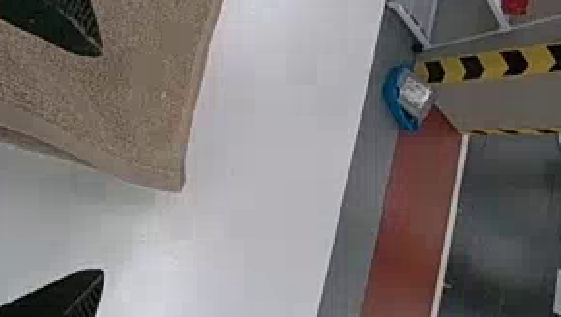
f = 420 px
(1) Is the spot at (283, 130) at less than 0.2m from the camera? Yes or no?
Solution: no
(2) How far from the camera would you say the spot at (542, 190) is? (Unit: m)
Solution: about 4.63m
(3) Say which is more distant from the camera: the spot at (366, 118) or the spot at (505, 176).
Solution: the spot at (505, 176)
(4) What's the camera's distance to the spot at (316, 219)? (Unit: m)
Solution: about 0.43m
(5) distance from camera to the spot at (457, 91)? (Unit: m)
Solution: about 2.33m
